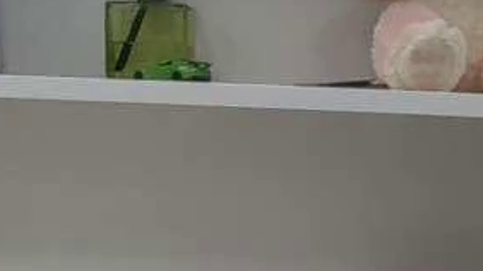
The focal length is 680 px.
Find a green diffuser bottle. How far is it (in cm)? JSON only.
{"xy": [153, 26], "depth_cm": 72.1}
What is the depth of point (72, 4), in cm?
75.8
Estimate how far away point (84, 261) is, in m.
0.808
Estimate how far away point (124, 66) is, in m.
0.700
